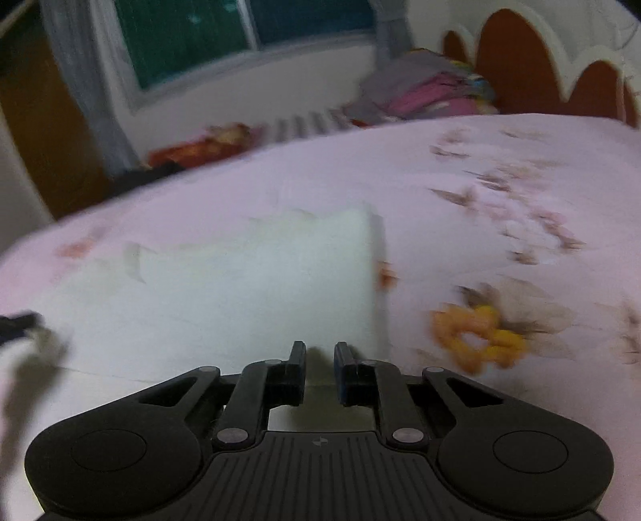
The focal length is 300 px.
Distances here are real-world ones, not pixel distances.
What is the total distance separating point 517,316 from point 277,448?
0.19 meters

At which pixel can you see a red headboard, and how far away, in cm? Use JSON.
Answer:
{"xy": [517, 60], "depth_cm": 78.9}

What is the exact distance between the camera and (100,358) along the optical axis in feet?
0.69

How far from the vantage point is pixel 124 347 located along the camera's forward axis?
0.700 ft

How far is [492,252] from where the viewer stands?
217 mm

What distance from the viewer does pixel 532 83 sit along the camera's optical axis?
77.0cm

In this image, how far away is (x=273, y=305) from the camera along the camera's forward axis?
0.20 meters

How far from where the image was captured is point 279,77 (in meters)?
1.50

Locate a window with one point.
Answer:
[240, 28]

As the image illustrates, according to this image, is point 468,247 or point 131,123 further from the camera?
point 131,123

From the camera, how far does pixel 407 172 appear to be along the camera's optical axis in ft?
1.06

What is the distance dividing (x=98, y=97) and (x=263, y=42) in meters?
1.09

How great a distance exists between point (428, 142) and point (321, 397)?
1.230 feet

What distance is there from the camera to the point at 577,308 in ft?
0.52

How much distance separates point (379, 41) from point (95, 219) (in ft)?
5.77

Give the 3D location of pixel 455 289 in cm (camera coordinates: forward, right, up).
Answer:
(20.1, 9.7, -0.8)

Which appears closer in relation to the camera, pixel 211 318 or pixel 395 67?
pixel 211 318

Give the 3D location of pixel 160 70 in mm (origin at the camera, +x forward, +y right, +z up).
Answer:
(1344, -1020, 1313)

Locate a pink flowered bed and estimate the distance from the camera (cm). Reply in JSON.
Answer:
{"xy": [460, 209], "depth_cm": 26.3}

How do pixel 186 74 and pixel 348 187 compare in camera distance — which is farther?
pixel 186 74

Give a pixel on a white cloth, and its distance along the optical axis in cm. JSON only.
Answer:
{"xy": [256, 289], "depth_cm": 22.8}
